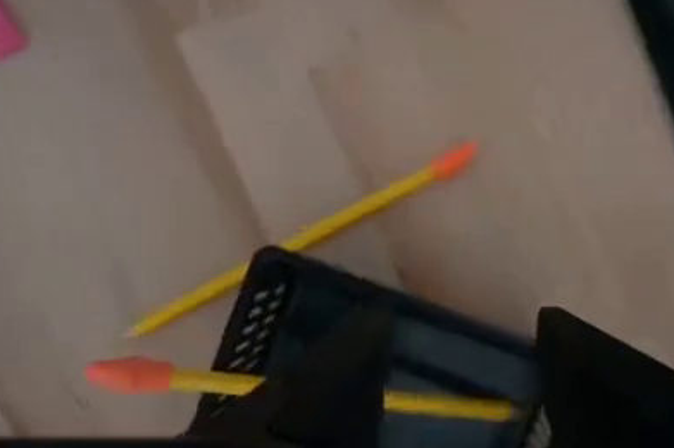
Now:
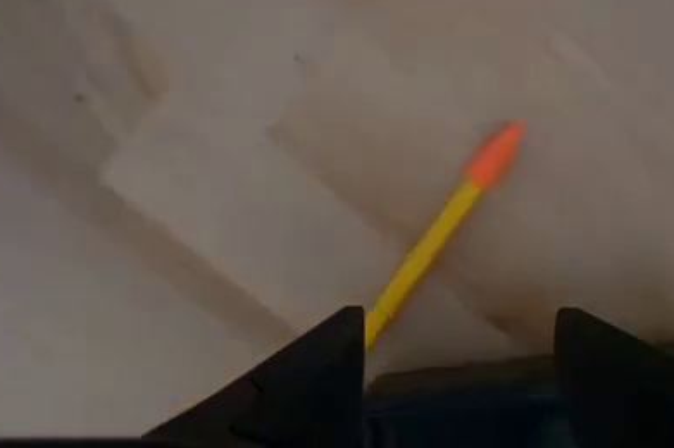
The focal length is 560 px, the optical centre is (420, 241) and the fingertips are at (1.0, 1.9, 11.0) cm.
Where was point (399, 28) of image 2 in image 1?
[430, 47]
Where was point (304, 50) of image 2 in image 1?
[360, 28]
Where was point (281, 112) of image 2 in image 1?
[325, 60]
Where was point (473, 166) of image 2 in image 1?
[434, 161]
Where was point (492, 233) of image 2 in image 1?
[425, 210]
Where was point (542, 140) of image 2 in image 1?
[487, 163]
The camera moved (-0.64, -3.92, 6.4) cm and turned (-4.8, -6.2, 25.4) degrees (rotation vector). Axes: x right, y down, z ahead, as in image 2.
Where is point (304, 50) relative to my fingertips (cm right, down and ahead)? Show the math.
Same point in image 1: (360, 28)
Lens distortion: small
Corrected for the turn = (360, 28) rotated by (4.8, 6.2, -25.4) degrees = (321, 12)
Parallax in y = 12 - 50 = -38 px
Pixels from centre = 12 - 241 = -229 px
Depth = (focal length × move down - pixels from centre × move ahead) / parallax = (560 × (-3.92) - (-229) × 6.4) / (-38) = (-2195.2 - (-1465.6)) / (-38) = -729.6 / (-38) = 19.2 cm
Right of the camera = (x - centre x) × depth / focal length = (304 - 420) × 19.2 / 560 = -4.0 cm
Down from the camera = (y - centre y) × depth / focal length = (50 - 241) × 19.2 / 560 = -6.5 cm
Offset = (right, down, depth) - fingertips = (-4.0, -6.5, 19.2) - (1.0, 1.9, 11.0) = (-5.0, -8.4, 8.2) cm
Between the fingers? no
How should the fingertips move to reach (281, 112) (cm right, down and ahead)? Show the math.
Same point in image 1: (325, 60)
Lens distortion: small
Corrected for the turn = (325, 60) rotated by (4.8, 6.2, -25.4) degrees = (304, 59)
Parallax in y = 59 - 112 = -53 px
Pixels from centre = 59 - 241 = -182 px
Depth = (focal length × move down - pixels from centre × move ahead) / parallax = (560 × (-3.92) - (-182) × 6.4) / (-53) = (-2195.2 - (-1164.8)) / (-53) = -1030.4 / (-53) = 19.4 cm
Right of the camera = (x - centre x) × depth / focal length = (281 - 420) × 19.4 / 560 = -4.8 cm
Down from the camera = (y - centre y) × depth / focal length = (112 - 241) × 19.4 / 560 = -4.5 cm
Offset = (right, down, depth) - fingertips = (-4.8, -4.5, 19.4) - (1.0, 1.9, 11.0) = (-5.8, -6.4, 8.4) cm
Between the fingers? no
